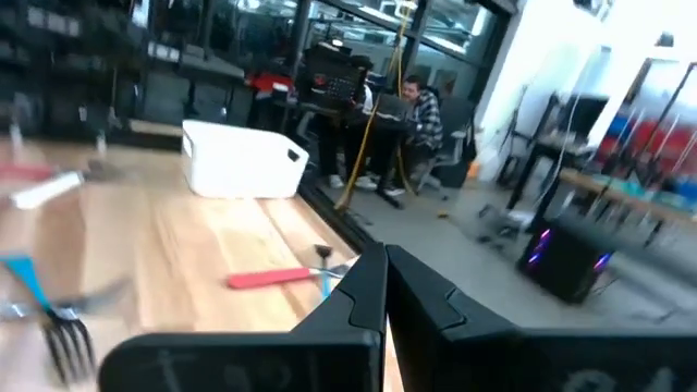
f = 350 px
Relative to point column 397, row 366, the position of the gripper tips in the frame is higher.
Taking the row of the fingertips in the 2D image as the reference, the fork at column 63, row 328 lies below it.
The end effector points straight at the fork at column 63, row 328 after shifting 23.5 cm to the left and 13.4 cm down.
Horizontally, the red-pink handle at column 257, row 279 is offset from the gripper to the left.
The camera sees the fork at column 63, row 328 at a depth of 26.9 cm.
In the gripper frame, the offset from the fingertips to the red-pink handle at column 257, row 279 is 11.7 cm to the left, 16.4 cm down and 23.2 cm forward.
